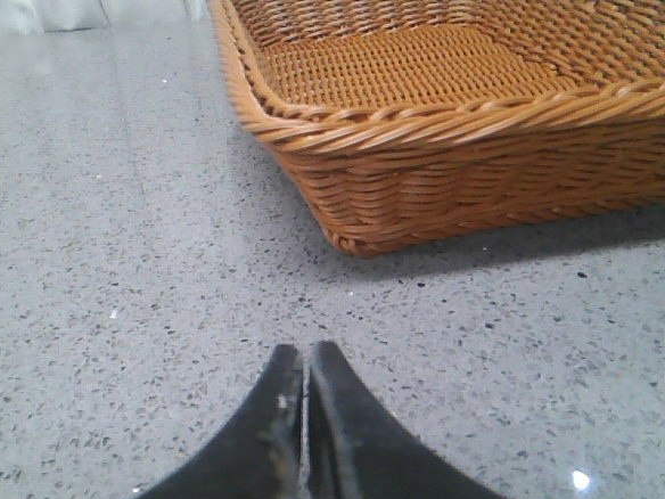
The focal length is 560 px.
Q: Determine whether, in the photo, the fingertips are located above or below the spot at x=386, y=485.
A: above
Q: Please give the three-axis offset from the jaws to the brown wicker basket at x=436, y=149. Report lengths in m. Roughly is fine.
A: 0.04 m to the right, then 0.04 m up, then 0.07 m forward
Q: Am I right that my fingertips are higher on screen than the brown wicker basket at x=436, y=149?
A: no
